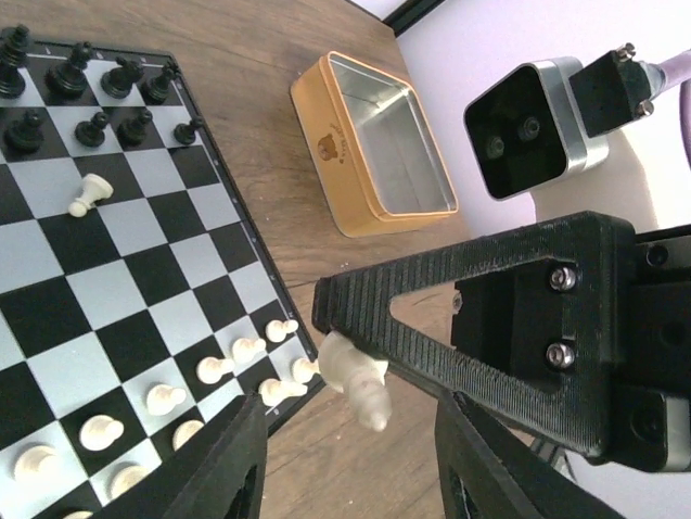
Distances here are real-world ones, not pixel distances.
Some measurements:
the point at (387, 90) distance from the point at (129, 212) - 39.2 centimetres
Distance (the point at (660, 479), the point at (628, 36)) - 63.7 centimetres
direct distance the point at (584, 374)–the point at (138, 35) - 37.2 centimetres
the point at (628, 36) distance to camera - 58.2 centimetres
the point at (660, 479) z-depth - 61.2 centimetres
nearer the camera, the point at (584, 374) or the point at (129, 212) - The point at (584, 374)
nearer item, the point at (387, 90) vs the point at (138, 35) - The point at (138, 35)
